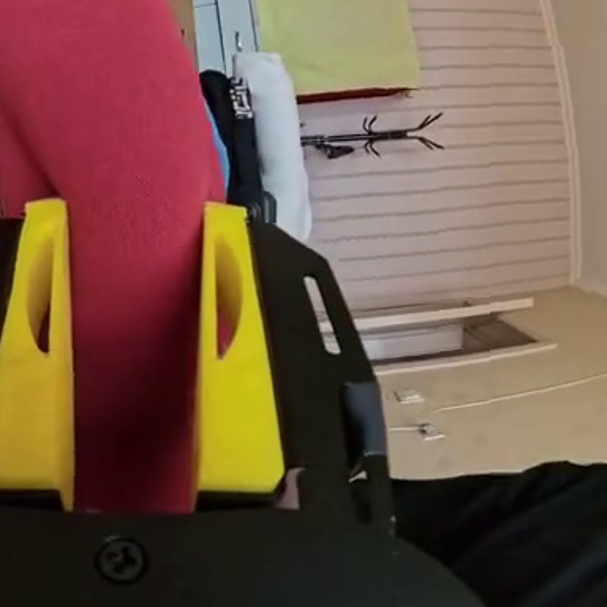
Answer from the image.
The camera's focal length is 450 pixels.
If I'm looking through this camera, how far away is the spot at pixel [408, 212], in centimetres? Roughly 302.5 cm from the viewpoint.
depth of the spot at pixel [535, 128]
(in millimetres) The depth is 2980 mm.
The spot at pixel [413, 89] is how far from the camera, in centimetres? Somewhere near 263.9 cm.
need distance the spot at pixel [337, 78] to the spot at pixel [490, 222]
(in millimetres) About 1471 mm, straight-line.
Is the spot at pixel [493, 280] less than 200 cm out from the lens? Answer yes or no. No
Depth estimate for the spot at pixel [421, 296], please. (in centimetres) Looks like 319.5 cm.
